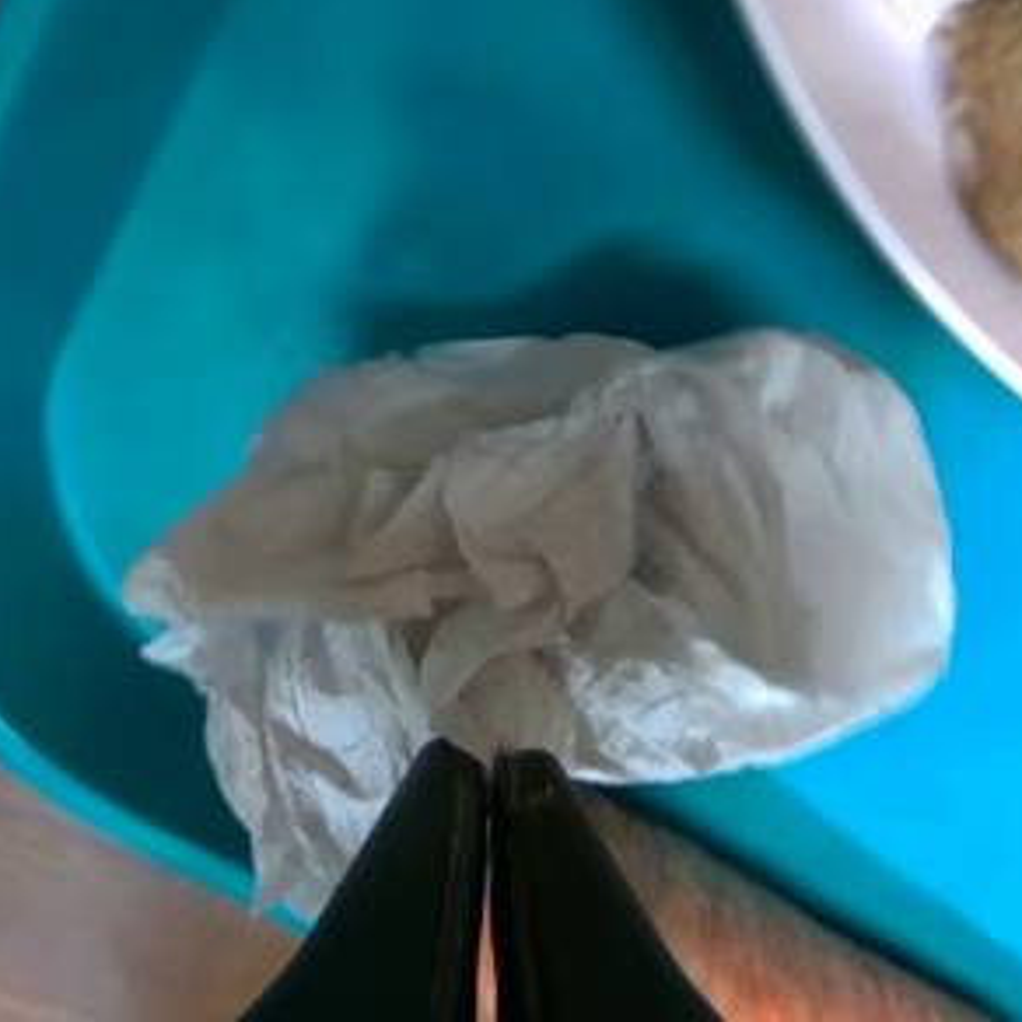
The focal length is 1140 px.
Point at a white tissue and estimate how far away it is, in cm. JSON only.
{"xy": [575, 547], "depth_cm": 10.0}
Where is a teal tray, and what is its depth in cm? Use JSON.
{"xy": [372, 117], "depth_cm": 10.9}
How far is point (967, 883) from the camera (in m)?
0.148
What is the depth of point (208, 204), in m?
0.115
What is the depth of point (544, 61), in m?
0.106
